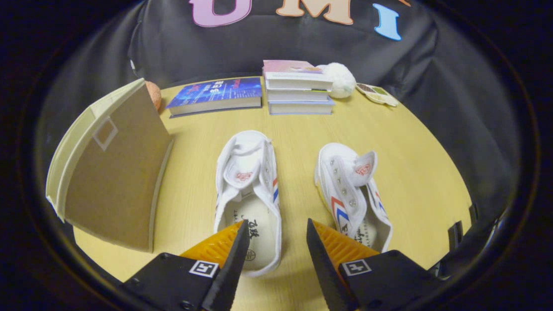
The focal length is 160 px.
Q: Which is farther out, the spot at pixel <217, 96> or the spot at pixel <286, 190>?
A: The spot at pixel <217, 96>
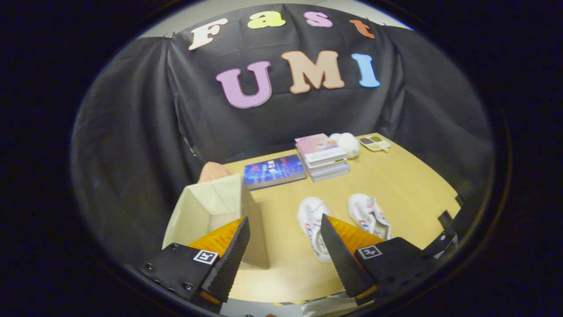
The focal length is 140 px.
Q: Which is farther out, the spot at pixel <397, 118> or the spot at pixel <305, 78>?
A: The spot at pixel <397, 118>
